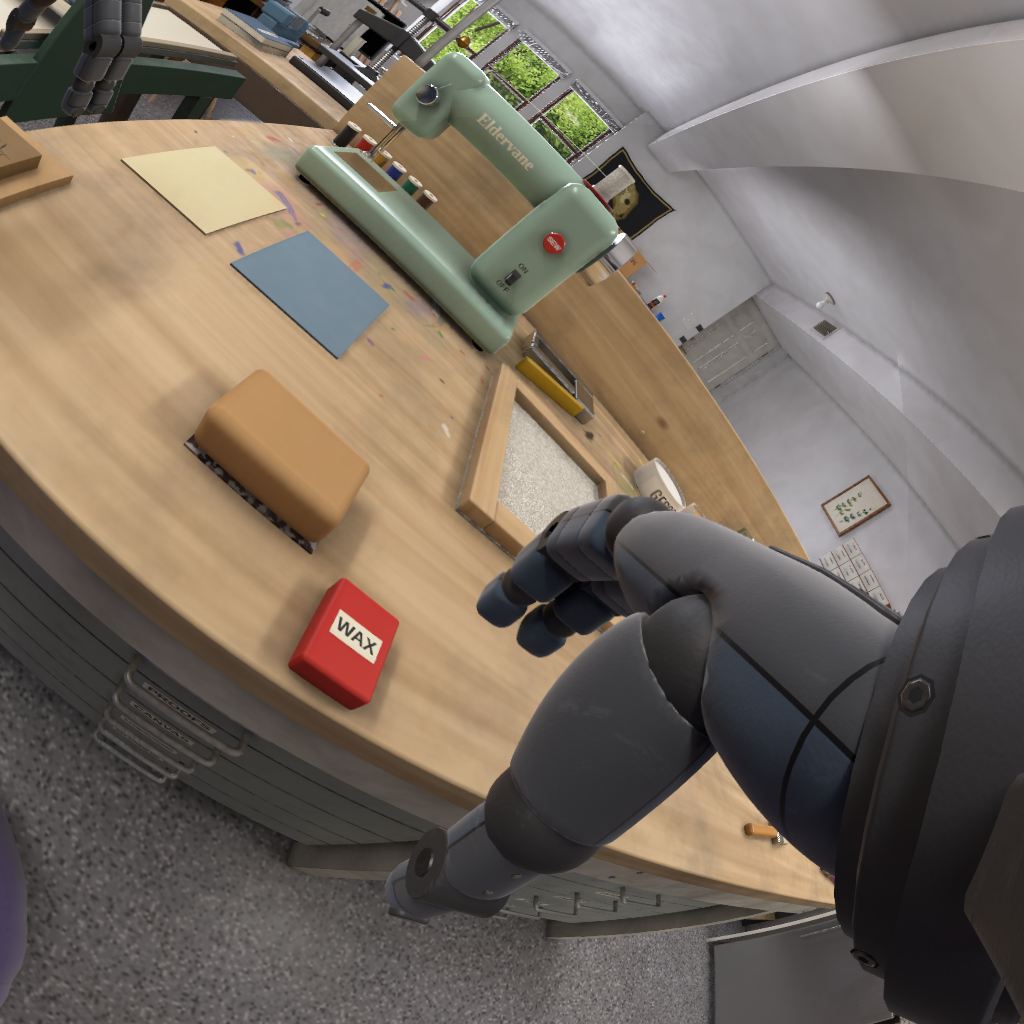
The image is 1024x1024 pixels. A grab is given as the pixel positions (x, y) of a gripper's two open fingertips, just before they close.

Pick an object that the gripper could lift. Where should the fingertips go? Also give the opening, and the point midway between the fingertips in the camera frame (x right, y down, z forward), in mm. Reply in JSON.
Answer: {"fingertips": [[292, 609], [385, 678]], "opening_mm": 66, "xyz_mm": [-94, 73, 258]}

